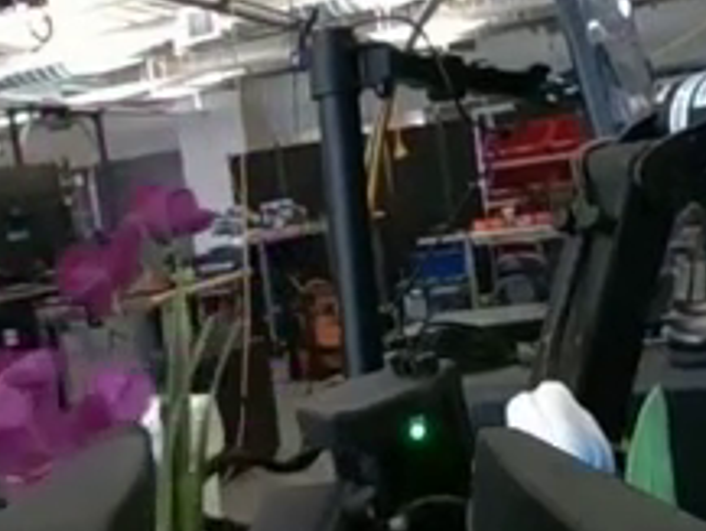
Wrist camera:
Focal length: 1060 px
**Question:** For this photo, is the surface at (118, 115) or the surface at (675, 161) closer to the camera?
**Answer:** The surface at (675, 161), I think.

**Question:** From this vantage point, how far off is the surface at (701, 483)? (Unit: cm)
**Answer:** About 104 cm.

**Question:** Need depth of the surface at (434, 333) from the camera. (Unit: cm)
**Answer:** 125 cm.

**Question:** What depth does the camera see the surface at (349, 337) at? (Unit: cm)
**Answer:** 120 cm.

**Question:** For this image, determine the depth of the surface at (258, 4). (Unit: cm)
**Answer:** 532 cm, roughly.

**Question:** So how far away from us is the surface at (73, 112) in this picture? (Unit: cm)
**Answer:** About 538 cm from the camera.

